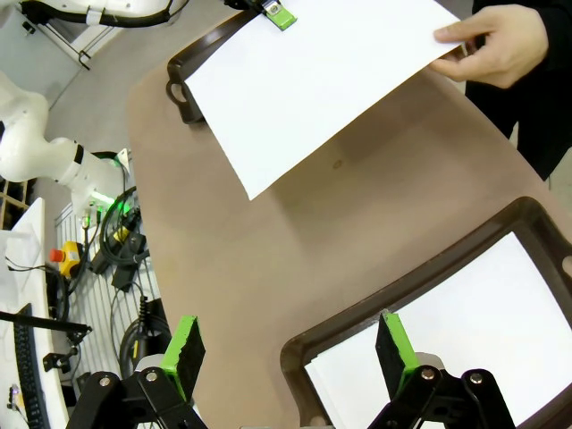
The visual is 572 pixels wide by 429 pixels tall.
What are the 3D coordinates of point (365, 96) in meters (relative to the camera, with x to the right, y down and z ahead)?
(0.077, -0.128, 0.298)

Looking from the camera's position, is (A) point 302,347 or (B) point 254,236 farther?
(B) point 254,236

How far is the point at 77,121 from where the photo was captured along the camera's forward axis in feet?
8.88

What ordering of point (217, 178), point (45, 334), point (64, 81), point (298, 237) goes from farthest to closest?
point (64, 81), point (45, 334), point (217, 178), point (298, 237)

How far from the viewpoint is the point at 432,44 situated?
27.2 cm

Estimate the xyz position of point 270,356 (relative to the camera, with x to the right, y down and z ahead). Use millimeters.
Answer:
(-23, 176, 408)

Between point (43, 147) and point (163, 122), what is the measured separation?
1.016ft

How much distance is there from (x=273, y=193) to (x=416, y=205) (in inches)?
8.31

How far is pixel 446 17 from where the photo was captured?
27.0 centimetres

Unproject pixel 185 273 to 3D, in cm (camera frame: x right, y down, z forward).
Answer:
(-16.5, 7.9, 50.1)

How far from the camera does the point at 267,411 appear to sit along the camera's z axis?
1.249ft

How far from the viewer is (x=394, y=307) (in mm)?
368

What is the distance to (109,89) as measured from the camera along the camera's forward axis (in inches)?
104.26

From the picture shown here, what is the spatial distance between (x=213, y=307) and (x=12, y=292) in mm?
951

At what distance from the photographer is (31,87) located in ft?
9.76

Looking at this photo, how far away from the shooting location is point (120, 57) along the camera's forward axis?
113.27 inches

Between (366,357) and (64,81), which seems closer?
(366,357)

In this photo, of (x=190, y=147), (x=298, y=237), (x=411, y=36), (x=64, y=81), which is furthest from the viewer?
(x=64, y=81)

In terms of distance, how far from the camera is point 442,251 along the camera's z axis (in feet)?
1.15

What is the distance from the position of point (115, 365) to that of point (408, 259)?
2.300 feet

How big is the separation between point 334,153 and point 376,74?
190 mm

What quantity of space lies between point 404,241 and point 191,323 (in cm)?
33.3

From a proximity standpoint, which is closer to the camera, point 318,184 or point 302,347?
point 302,347
